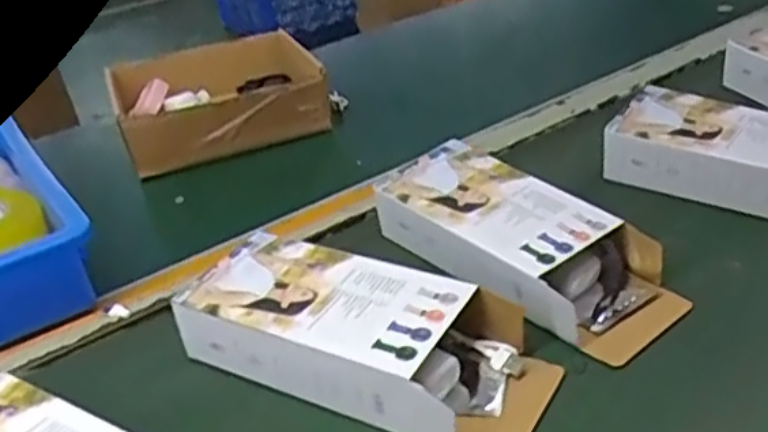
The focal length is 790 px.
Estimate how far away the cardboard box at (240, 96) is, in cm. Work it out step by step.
Edge pixels: (118, 124), (325, 70)
Actual size: about 23.9 cm
Apparent size = sqrt((325 - 118)^2 + (124 - 70)^2) = 214 px
Distance = focal length * actual size / apparent size = 790 * 23.9 / 214 = 88.2 cm
